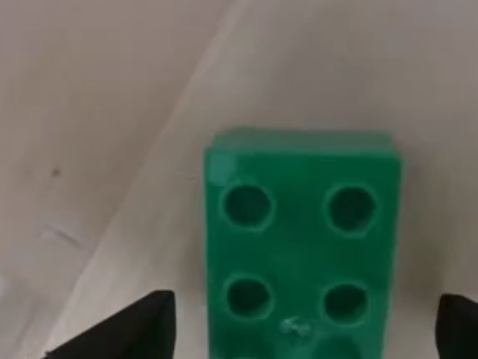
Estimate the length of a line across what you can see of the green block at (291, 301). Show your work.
True size ≈ 3.3 cm
Edges: (208, 299), (389, 304)
Size in the image = √((389 − 208)² + (304 − 299)²) = 181 px
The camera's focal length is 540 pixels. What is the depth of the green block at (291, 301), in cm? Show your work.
Depth = focal length × true size / size in the image = 540 × 3.3 / 181 = 9.8 cm
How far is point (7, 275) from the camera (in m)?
0.122
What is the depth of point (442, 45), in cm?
10.2
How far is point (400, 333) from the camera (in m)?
0.122
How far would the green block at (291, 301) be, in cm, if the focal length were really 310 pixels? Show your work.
Depth = focal length × true size / size in the image = 310 × 3.3 / 181 = 5.7 cm
